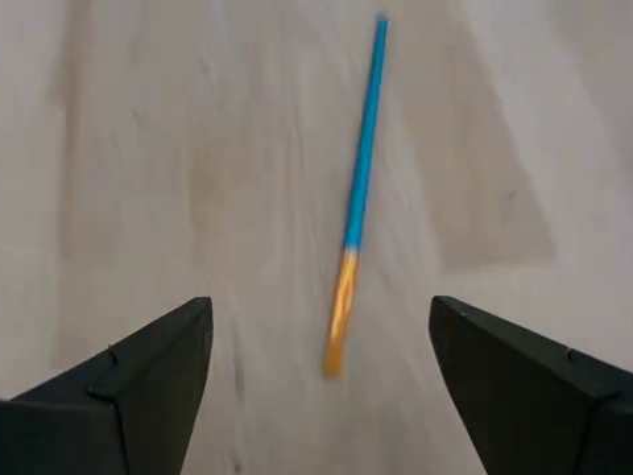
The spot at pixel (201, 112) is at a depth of 0.181 meters.
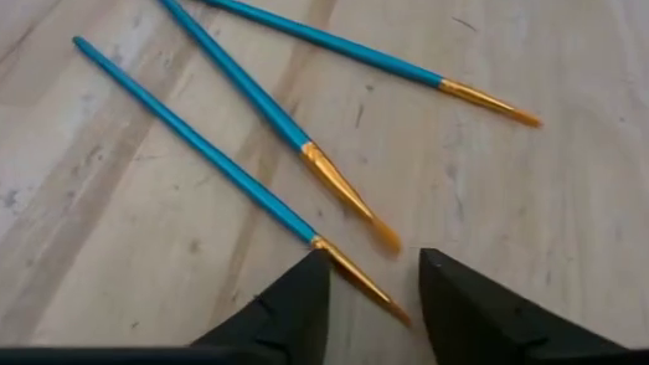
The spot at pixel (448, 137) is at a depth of 0.096 meters.
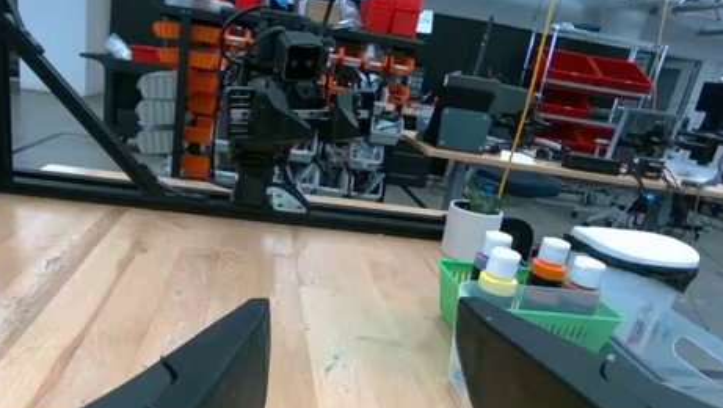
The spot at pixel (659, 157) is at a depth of 3.126 meters.
